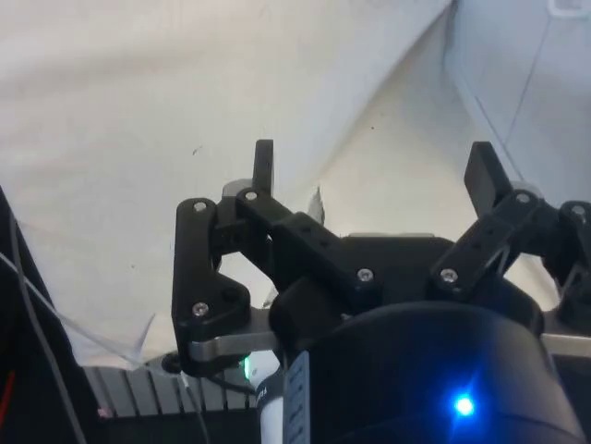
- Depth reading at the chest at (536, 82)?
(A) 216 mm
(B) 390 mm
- (B)
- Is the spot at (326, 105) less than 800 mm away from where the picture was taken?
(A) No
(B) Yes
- (B)
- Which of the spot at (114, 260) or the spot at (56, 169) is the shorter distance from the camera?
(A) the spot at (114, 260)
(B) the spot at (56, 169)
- (B)
